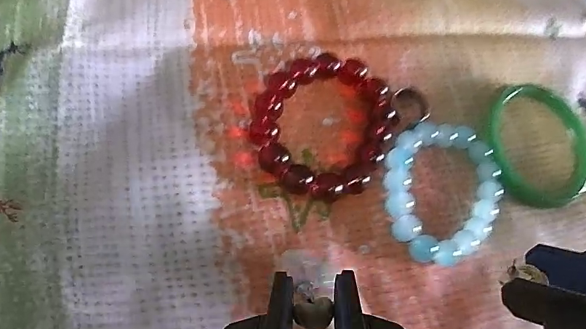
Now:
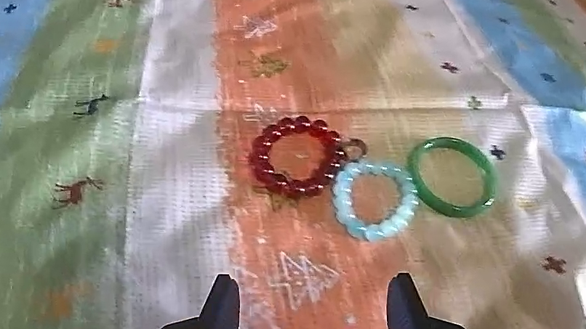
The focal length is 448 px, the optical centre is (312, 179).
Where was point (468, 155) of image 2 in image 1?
[554, 109]
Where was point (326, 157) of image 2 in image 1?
[368, 123]
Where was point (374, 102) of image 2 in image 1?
[426, 24]
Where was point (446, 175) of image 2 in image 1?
[532, 144]
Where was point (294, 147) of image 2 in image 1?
[318, 105]
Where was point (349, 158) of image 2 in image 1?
[402, 123]
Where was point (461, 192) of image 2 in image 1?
[551, 169]
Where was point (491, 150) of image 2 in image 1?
[578, 101]
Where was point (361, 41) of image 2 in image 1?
out of view
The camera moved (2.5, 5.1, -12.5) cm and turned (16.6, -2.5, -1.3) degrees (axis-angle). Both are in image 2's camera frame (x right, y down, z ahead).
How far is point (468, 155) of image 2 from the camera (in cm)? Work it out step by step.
In image 1: (554, 109)
Lens distortion: too large to triangulate
Estimated depth ≈ 35.9 cm
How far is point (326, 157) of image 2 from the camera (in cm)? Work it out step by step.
In image 1: (368, 123)
Lens distortion: small
Without the rotation = (368, 123) rotated by (-16.6, 2.5, 1.3) degrees = (388, 255)
Disparity in y = 255 - 157 = 98 px
Pixels from centre = 255 - 179 = 76 px
Depth = (focal length × move down - pixels from centre × move ahead) / disparity = (448 × 5.1 - 76 × (-12.5)) / 98 = (2284.8 - (-950)) / 98 = 3234.8 / 98 = 33.0 cm
